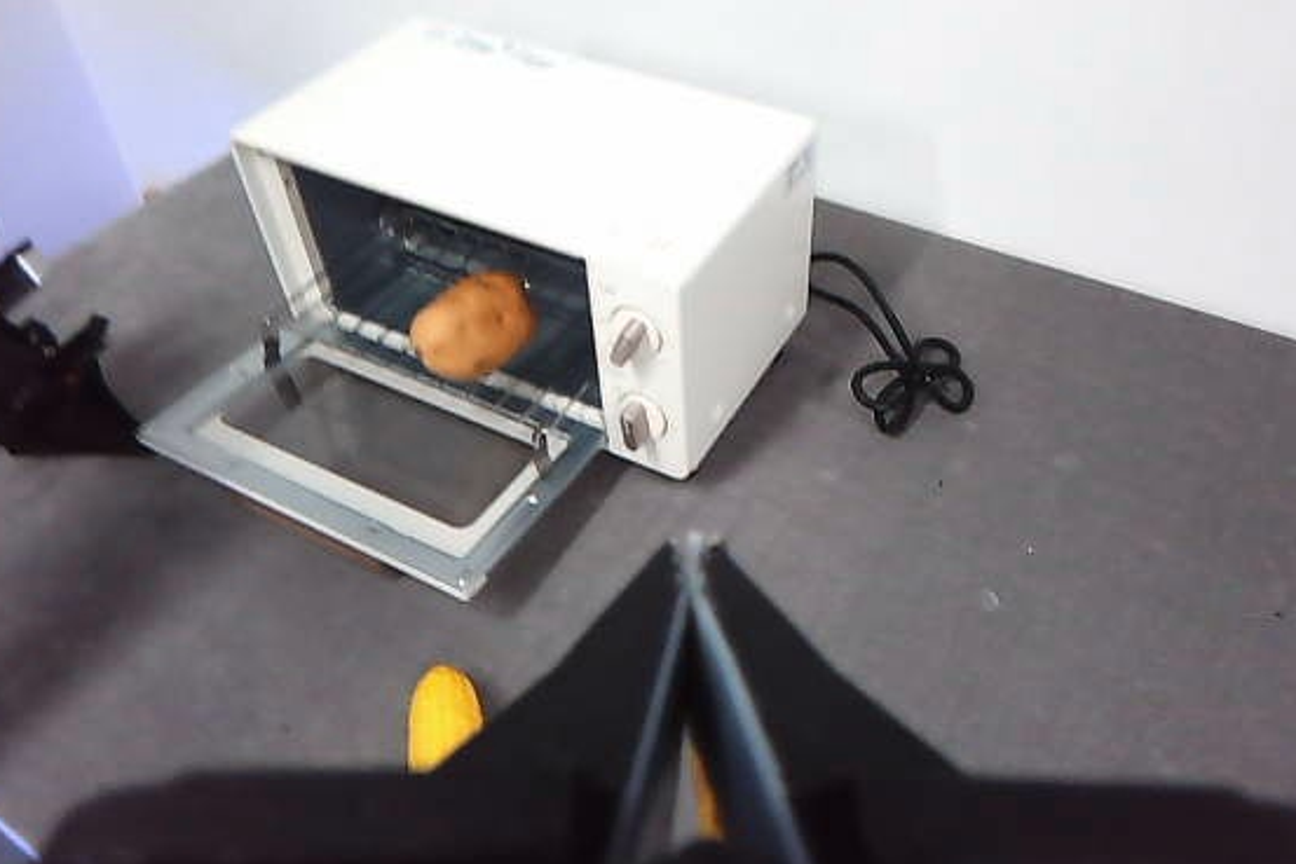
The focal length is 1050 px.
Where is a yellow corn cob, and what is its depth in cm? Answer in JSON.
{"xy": [446, 717], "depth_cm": 59.5}
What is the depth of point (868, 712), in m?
0.090
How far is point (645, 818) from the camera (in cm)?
9.1
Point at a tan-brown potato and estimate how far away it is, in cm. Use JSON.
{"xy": [472, 321], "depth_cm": 69.2}
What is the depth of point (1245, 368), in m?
0.845
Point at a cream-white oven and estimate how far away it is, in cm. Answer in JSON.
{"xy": [631, 183], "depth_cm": 67.6}
